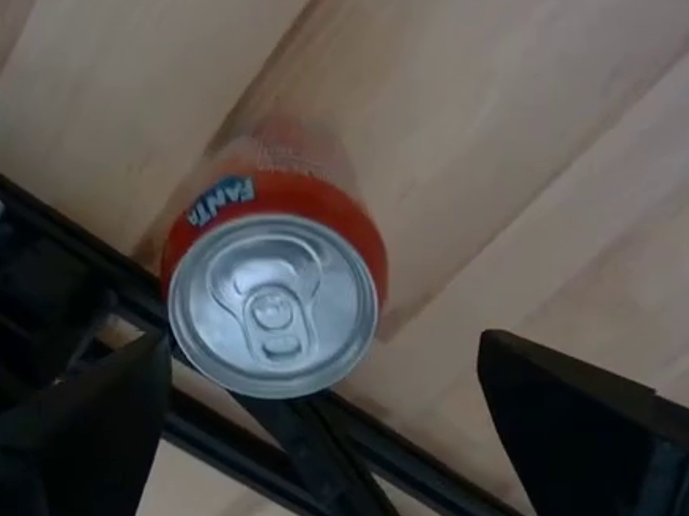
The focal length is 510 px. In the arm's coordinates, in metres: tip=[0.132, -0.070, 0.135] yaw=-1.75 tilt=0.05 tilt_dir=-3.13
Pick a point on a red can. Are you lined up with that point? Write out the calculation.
Red can: pixel (275, 280)
Spot straight below the gripper: (312, 310)
Offset right in the image ≈ -0.009 m
Offset up in the image ≈ 0.007 m
Image right, in the arm's axes = (cos(yaw), sin(yaw)) = (cos(-1.75), sin(-1.75)) = (-0.178, -0.984)
Image up, in the arm's axes = (-sin(yaw), cos(yaw)) = (0.984, -0.178)
Move = offset right * image right + offset up * image up = -0.009 * (-0.178, -0.984) + 0.007 * (0.984, -0.178) = (0.008, 0.008) m
New position = tip + move = (0.132, -0.070) + (0.008, 0.008) = (0.140, -0.062) m
Length of the move = sqrt(0.008^2 + 0.008^2) = 0.011 m
Lined up (within 0.02 m)? 0.011 < 0.02, so yes
